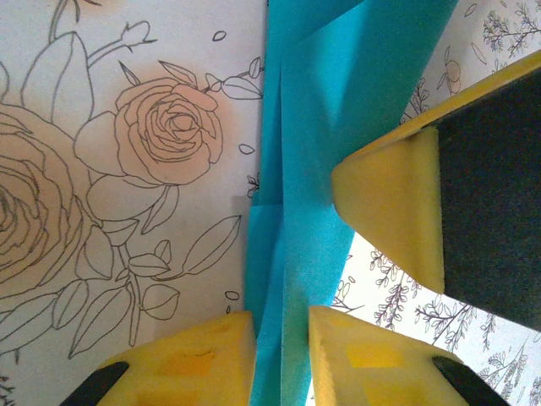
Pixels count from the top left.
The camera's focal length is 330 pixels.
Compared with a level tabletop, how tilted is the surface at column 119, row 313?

roughly 0°

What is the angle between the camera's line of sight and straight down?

roughly 30°

